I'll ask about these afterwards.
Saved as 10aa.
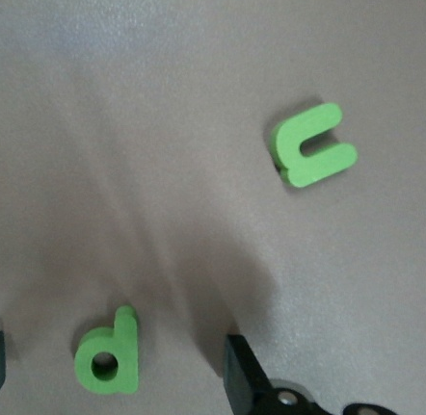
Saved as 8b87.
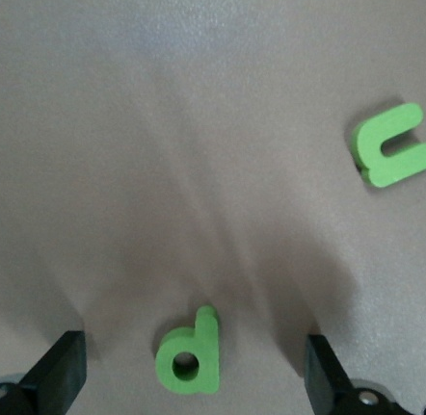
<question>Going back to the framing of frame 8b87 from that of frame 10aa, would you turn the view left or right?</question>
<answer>left</answer>
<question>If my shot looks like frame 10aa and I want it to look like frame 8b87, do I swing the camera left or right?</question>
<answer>left</answer>
